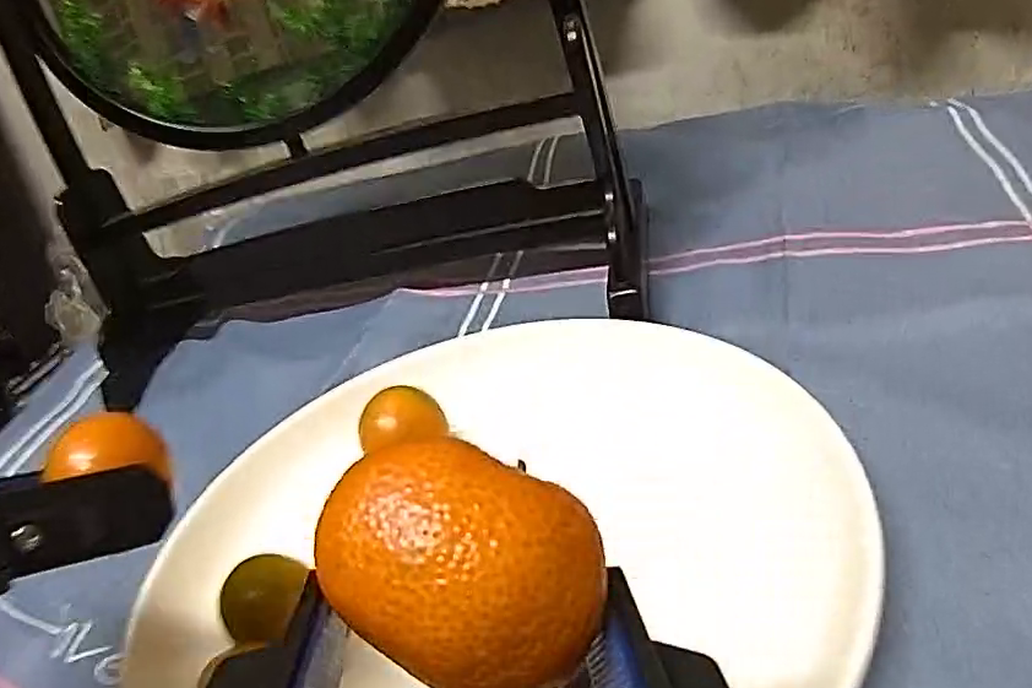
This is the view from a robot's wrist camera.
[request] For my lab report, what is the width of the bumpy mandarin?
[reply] 1.7 in
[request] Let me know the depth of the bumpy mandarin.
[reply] 3.8 in
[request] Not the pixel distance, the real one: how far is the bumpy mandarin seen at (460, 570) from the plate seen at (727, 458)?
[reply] 7.0 in
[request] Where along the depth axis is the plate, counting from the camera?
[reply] 9.8 in
